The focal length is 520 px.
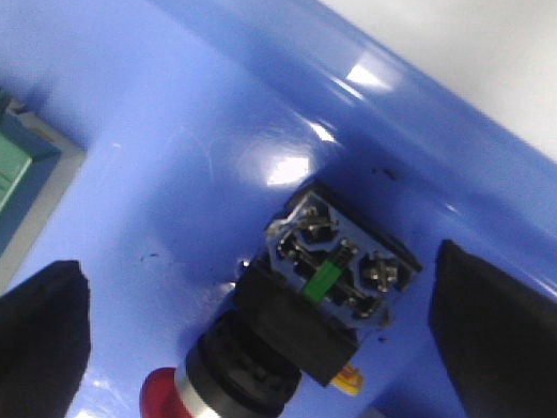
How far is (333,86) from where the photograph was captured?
129 mm

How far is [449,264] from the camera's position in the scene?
0.103 meters

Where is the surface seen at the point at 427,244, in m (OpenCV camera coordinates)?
(0.043, 0.010, 0.156)

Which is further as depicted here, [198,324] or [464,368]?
[198,324]

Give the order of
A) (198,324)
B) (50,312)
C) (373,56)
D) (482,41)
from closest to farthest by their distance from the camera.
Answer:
(50,312) < (373,56) < (482,41) < (198,324)

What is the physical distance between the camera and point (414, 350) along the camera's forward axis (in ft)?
0.528

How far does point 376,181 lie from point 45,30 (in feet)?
0.371

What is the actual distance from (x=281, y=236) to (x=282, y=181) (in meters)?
0.031

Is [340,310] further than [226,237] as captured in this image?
No

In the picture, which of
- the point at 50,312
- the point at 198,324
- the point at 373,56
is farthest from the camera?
the point at 198,324

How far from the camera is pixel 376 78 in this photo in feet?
0.405

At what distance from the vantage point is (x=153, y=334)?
17.2 cm

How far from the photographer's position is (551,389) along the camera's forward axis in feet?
0.244

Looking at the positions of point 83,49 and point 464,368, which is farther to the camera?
point 83,49

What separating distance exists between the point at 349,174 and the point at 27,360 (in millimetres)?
102

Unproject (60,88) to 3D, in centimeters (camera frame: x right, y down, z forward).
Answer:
(-6.9, -3.8, 16.2)

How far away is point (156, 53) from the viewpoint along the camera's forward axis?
0.157 meters

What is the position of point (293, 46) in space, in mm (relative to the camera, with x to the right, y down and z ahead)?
(4, -40, 126)

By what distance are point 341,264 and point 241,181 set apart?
46mm

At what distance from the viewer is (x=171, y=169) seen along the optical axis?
0.532 ft

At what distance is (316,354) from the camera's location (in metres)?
0.133

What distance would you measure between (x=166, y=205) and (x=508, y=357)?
109mm

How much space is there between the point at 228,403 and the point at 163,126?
81 mm
